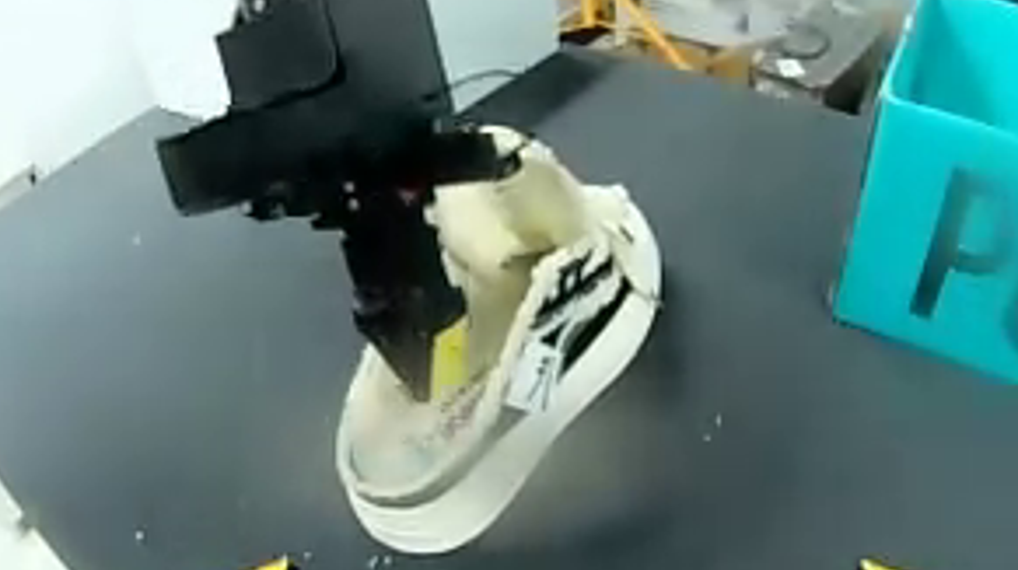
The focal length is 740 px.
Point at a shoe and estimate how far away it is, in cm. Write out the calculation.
Pixel: (554, 257)
Endpoints: (412, 549), (578, 183)
Apparent size = √((578 − 412)² + (549 − 183)²) = 402 px
True size ≈ 19.7 cm
Distance = focal length × true size / apparent size = 740 × 19.7 / 402 = 36.3 cm
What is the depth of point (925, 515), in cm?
34.0
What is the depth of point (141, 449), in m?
0.381
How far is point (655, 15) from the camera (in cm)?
270.2
